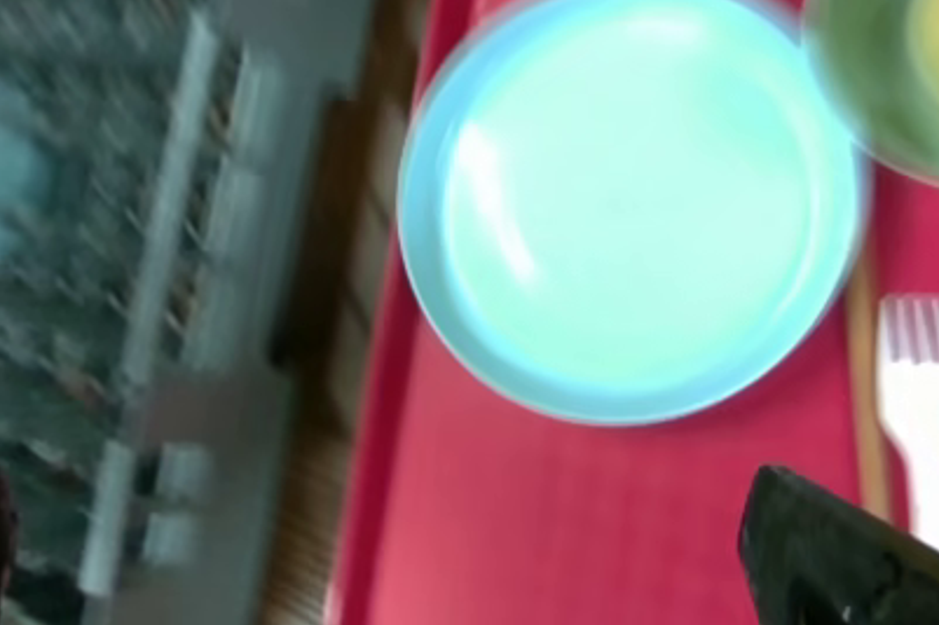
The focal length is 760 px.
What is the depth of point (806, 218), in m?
0.281
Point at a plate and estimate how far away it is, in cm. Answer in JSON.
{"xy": [631, 167], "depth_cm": 32.0}
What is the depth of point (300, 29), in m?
0.374
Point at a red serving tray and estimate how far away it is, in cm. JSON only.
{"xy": [542, 530], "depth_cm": 32.2}
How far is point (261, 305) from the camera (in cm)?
37.9
